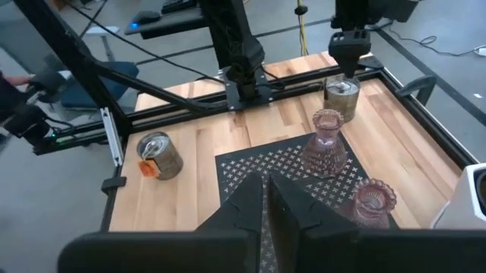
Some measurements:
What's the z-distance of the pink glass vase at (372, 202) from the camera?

About 24.6 cm.

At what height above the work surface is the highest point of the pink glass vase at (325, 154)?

About 22.6 cm.

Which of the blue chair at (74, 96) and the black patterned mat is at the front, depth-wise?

The black patterned mat.

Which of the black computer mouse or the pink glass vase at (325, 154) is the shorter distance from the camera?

The pink glass vase.

